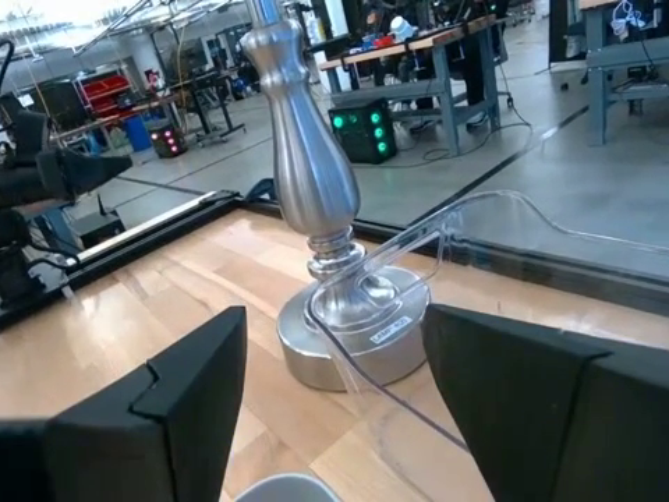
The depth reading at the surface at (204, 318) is 1.6 ft.
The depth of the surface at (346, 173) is 1.0 ft.
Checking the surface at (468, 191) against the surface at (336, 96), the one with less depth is the surface at (468, 191).
